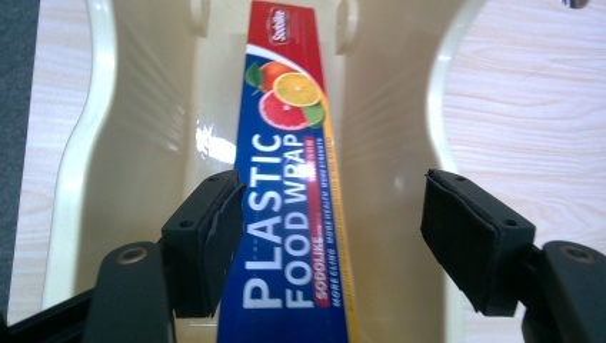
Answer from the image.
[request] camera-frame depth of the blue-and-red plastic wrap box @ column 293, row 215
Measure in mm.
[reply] 136 mm
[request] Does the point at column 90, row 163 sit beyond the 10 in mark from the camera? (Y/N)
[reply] N
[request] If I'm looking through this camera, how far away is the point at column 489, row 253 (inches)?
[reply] 2.8 in
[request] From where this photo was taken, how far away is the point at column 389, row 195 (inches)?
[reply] 7.8 in
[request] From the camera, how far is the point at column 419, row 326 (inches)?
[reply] 6.1 in
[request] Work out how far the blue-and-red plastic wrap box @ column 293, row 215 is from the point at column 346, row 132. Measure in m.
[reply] 0.165 m
